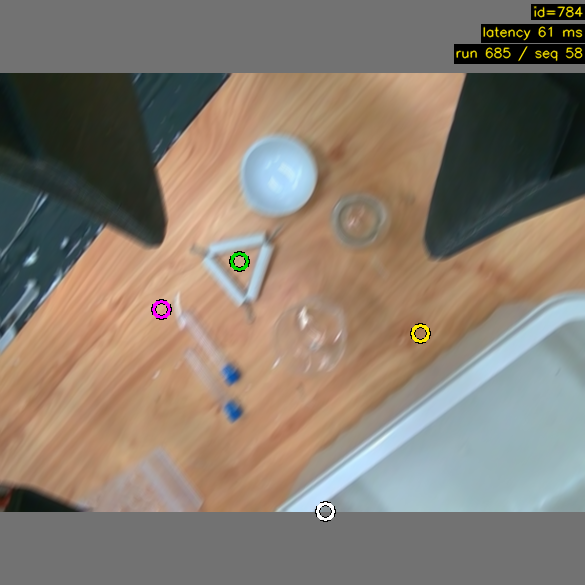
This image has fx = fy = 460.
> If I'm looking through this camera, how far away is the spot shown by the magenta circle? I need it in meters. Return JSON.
{"result_m": 0.446}
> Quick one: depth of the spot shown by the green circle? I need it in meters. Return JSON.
{"result_m": 0.422}
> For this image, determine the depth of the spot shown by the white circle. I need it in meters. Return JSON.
{"result_m": 0.411}
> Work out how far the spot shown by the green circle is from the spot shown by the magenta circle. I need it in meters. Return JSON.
{"result_m": 0.094}
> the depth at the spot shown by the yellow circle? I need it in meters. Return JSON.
{"result_m": 0.400}
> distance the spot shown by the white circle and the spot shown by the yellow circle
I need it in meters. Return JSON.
{"result_m": 0.184}
